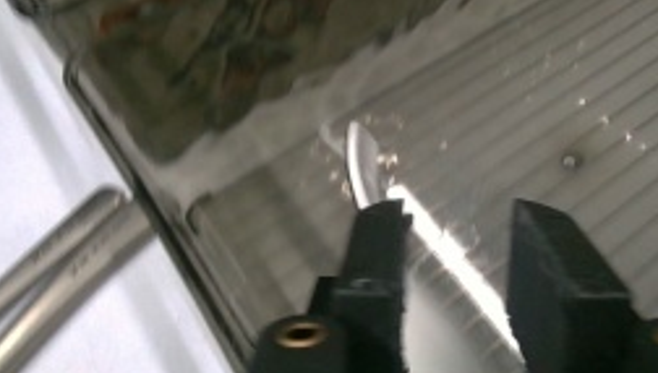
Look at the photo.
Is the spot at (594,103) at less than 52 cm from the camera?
yes
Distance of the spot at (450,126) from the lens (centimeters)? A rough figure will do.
The camera's distance to the spot at (450,126) comes out to 22 cm.
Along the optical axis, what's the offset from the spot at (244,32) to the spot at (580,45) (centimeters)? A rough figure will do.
Subtracting the depth of the spot at (244,32) from that of the spot at (580,45) gives 4 cm.
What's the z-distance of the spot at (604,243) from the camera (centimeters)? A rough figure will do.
Seen from the camera, the spot at (604,243) lies at a depth of 18 cm.
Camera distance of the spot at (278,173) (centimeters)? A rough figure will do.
In this image, the depth of the spot at (278,173) is roughly 22 cm.
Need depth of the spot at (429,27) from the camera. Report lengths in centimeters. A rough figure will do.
As far as I can tell, the spot at (429,27) is 23 cm from the camera.
